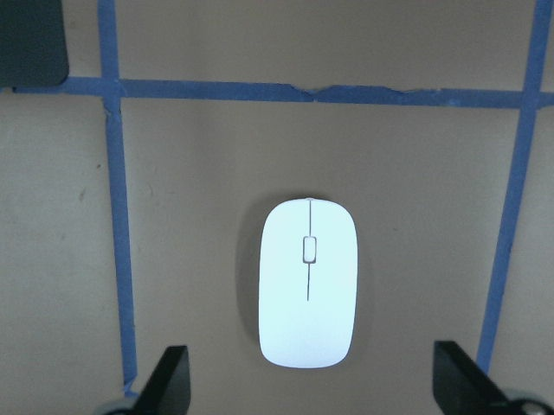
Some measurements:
**How far from the camera would you say the surface at <93, 86> is (cm)? Tell me briefly.**
The camera is 22.9 centimetres from the surface at <93, 86>.

**What's the distance from my viewpoint to the surface at <525, 270> (cm)? Tell me briefly.**
Depth: 25.4 centimetres.

**what is distance of the surface at <91, 354> to the camera
(Unit: cm) Tell me briefly.**
27.3 centimetres, roughly.

**Checking: how far is the surface at <474, 220> from my camera right now (cm)? Tell me briefly.**
Estimated at 24.6 centimetres.

**dist the surface at <207, 354> to the surface at <286, 180> (cm)? Tell me briefly.**
About 13.3 centimetres, straight-line.

